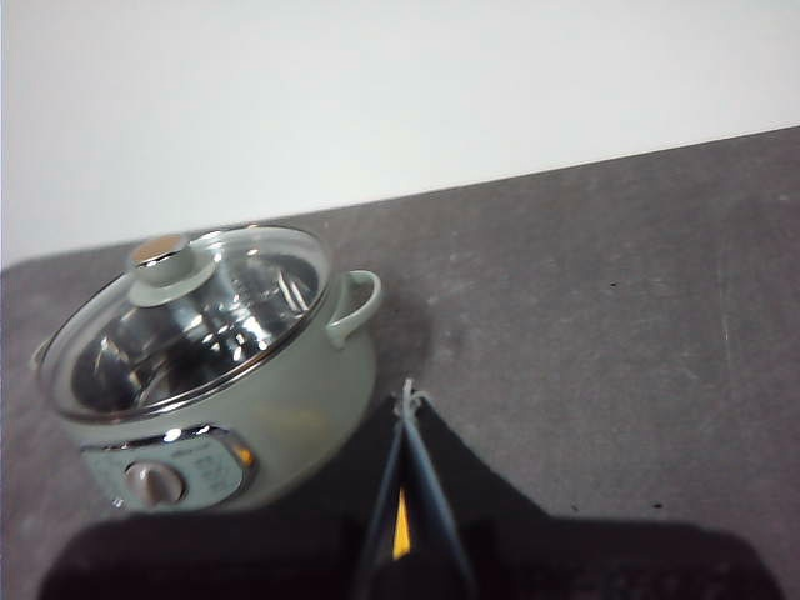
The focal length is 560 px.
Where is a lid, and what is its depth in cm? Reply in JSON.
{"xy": [179, 319], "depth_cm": 53.9}
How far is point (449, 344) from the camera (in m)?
0.544
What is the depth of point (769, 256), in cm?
52.6
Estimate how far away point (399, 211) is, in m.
0.797
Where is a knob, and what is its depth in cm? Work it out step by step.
Position in the image: (156, 484)
Edge pixels: (126, 484), (184, 484)
Apparent span = 184 - 126 = 58 px
True span ~ 3.7 cm
Depth = focal length * true span / apparent span = 560 * 3.7 / 58 = 35.7 cm
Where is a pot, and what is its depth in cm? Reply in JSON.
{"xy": [206, 313], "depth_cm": 53.1}
